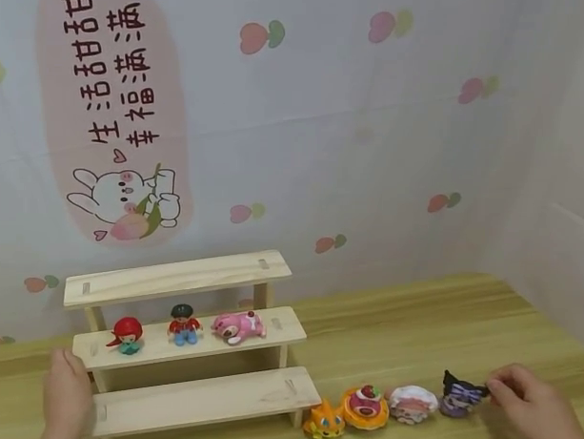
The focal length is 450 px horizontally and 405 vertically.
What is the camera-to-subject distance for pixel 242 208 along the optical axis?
2.074 ft

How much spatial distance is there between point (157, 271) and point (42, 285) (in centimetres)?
18.4

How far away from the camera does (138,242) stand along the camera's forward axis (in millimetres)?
608

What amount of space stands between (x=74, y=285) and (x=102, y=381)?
14.4cm

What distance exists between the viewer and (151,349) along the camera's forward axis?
533 millimetres

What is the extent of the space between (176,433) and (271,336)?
0.624 ft

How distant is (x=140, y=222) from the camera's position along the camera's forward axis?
59.2cm

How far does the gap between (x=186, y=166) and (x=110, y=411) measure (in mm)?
356

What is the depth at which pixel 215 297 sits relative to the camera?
739 millimetres

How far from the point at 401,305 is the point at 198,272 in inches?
13.89

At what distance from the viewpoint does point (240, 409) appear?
0.52 m

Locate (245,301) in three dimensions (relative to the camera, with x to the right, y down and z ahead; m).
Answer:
(-0.074, 0.152, 0.760)

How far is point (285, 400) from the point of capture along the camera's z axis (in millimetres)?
543

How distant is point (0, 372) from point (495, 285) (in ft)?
2.68

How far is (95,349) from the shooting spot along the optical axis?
51.1 centimetres

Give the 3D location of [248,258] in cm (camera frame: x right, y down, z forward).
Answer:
(-5.8, 5.9, 62.5)

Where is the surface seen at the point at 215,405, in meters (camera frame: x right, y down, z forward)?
(-0.087, 0.251, 0.523)

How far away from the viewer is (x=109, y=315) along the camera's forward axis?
69.5cm
